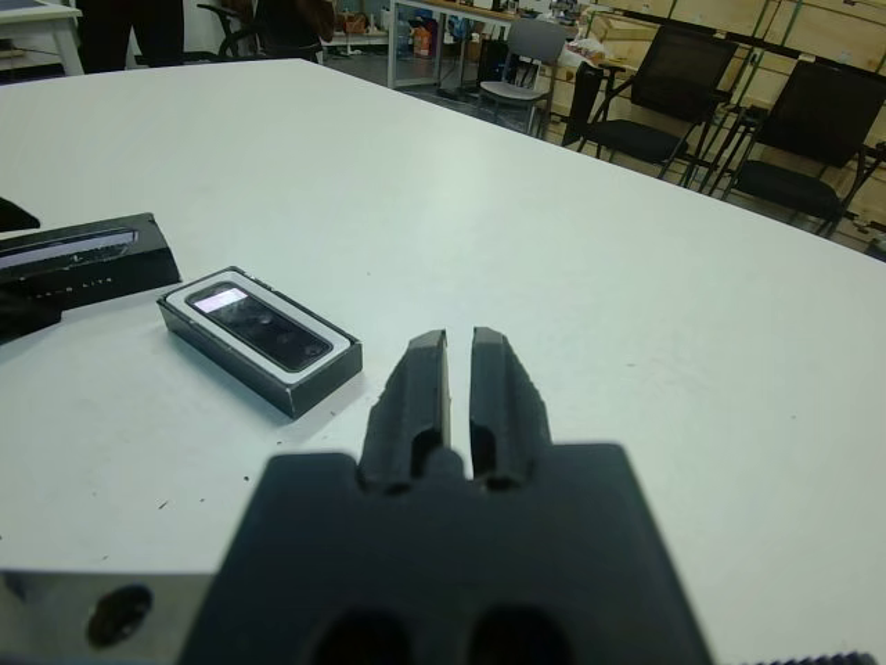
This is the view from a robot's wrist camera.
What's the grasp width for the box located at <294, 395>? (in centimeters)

5.3 cm

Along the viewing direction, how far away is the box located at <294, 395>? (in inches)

7.7 in

